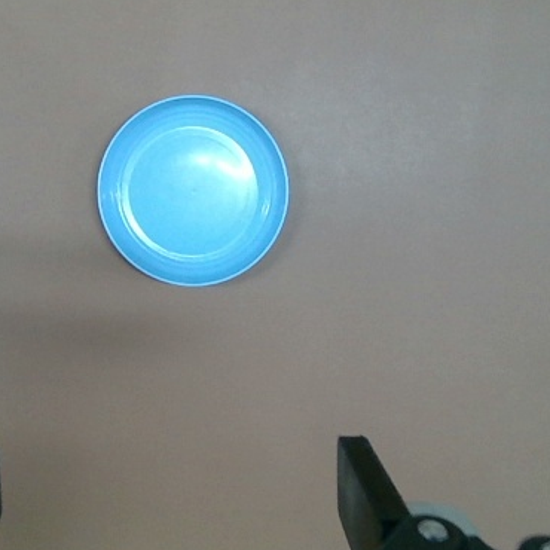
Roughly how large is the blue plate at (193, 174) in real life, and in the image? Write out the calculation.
Actual size ≈ 19.8 cm
Opposite edges: (193, 95), (193, 284)
Size in the image = 284 - 95 = 189 px
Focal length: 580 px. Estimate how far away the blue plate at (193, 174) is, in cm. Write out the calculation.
Distance = focal length · actual size / size in the image = 580 · 19.8 / 189 = 60.8 cm
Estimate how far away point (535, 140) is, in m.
0.615
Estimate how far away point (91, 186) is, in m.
0.623
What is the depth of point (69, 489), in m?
0.654
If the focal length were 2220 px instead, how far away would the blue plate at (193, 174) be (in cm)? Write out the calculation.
Distance = focal length · actual size / size in the image = 2220 · 19.8 / 189 = 232.6 cm
